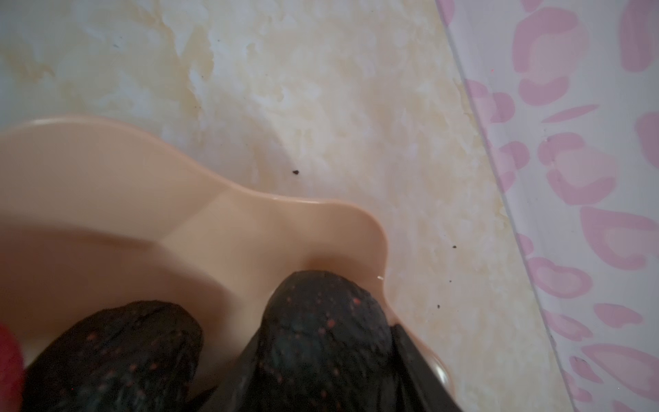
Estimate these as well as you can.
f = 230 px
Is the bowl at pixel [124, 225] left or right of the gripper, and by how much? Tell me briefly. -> My estimate is 7.3cm left.
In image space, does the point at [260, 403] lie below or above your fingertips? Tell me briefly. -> In the shot, the point at [260, 403] is below the fingertips.
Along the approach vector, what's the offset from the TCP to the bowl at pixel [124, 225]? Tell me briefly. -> 1.1cm from the fingertips.
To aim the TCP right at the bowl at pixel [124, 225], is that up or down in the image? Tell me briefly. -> Camera frame says up.
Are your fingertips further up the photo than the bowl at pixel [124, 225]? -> No.
